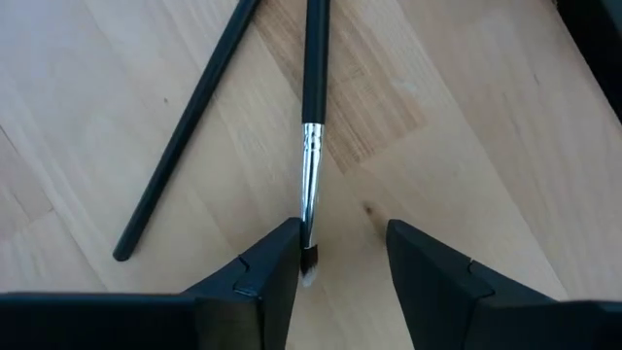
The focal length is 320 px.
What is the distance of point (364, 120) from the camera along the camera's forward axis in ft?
0.314

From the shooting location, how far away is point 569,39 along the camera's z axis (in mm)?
95

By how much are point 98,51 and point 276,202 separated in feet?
0.230

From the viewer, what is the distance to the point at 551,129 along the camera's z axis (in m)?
0.097

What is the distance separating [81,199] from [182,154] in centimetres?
3.5

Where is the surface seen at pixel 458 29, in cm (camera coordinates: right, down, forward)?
(4.3, -4.5, 9.4)

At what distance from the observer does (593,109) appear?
0.097 metres

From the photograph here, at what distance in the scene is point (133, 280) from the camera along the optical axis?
0.100 metres

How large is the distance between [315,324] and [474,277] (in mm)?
55

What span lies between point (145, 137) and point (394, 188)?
0.256 ft

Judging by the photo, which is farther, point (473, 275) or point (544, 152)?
point (544, 152)

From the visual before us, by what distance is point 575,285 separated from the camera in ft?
0.332

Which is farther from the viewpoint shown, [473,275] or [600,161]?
[600,161]

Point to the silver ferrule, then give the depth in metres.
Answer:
(308, 185), 0.096 metres

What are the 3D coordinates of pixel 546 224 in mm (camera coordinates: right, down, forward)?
(74, 15, 99)

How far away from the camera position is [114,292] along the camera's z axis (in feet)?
0.327

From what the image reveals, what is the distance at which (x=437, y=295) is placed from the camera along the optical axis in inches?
2.78
